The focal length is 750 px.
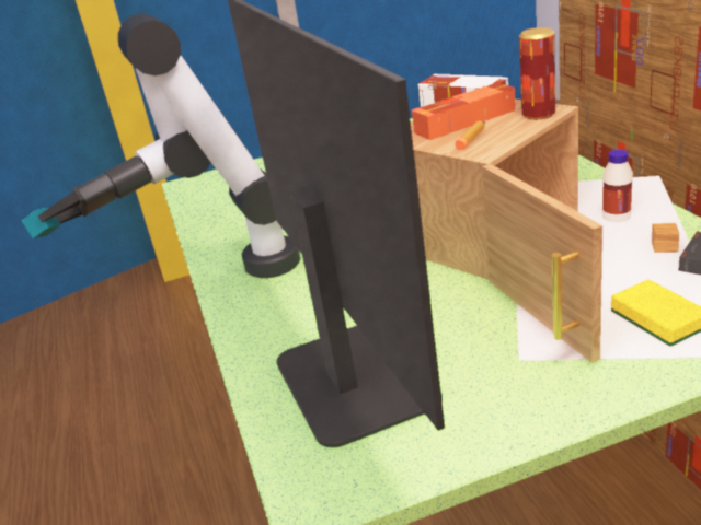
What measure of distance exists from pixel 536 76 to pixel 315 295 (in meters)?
0.52

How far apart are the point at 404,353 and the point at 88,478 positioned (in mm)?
1870

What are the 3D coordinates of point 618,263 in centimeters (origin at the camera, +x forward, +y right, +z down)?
(115.7, 41.6, 0.1)

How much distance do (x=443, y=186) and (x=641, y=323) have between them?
0.35 metres

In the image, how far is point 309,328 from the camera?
1129mm

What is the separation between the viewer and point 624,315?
1028mm

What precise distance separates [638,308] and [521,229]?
0.19m

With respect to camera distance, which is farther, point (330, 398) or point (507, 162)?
point (507, 162)

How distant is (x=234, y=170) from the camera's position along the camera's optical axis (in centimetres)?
119.3

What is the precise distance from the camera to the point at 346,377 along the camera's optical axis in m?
0.96

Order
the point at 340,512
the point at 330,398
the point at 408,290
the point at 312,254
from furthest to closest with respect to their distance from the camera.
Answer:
the point at 330,398, the point at 312,254, the point at 340,512, the point at 408,290

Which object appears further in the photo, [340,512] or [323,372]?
[323,372]

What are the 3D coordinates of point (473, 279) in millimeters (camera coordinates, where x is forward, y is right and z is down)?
(1181, 195, 27)

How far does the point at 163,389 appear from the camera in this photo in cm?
262.7

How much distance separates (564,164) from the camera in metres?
1.27

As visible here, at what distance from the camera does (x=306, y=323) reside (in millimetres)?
1144

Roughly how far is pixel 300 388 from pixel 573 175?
2.014 feet

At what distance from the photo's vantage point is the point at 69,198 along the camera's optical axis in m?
1.10

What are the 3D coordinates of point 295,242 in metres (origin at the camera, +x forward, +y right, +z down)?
(1.079, -0.080, -0.029)

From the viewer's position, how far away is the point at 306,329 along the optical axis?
1128 mm

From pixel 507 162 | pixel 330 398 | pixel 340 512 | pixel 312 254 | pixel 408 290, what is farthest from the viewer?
pixel 507 162

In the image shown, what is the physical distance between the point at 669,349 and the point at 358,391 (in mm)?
405

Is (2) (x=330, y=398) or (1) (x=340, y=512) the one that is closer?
(1) (x=340, y=512)
